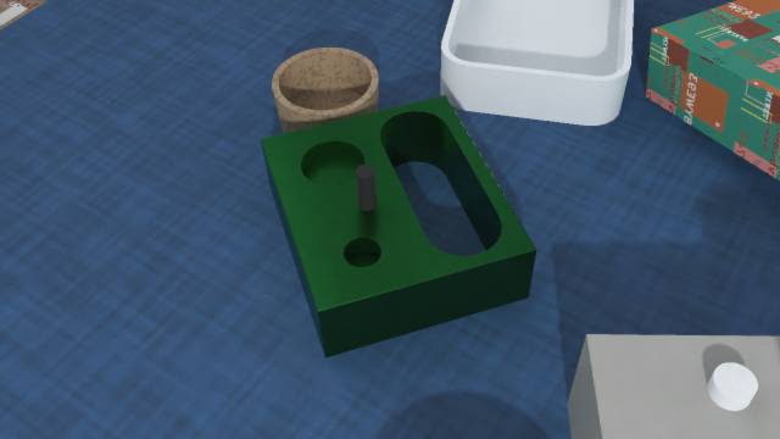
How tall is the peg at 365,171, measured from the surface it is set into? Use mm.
Around 23 mm
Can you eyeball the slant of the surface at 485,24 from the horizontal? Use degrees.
Around 0°
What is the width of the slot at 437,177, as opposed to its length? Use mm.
Around 38 mm
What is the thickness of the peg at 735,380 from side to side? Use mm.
Around 16 mm
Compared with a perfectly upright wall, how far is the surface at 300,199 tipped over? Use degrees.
Around 90°
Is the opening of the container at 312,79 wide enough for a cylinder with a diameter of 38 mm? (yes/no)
Yes
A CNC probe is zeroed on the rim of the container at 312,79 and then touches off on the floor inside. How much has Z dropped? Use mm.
Around 27 mm
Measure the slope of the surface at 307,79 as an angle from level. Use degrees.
Around 87°
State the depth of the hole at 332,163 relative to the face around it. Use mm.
Around 10 mm
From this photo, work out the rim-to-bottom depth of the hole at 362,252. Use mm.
Around 12 mm
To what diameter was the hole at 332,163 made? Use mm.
Around 34 mm
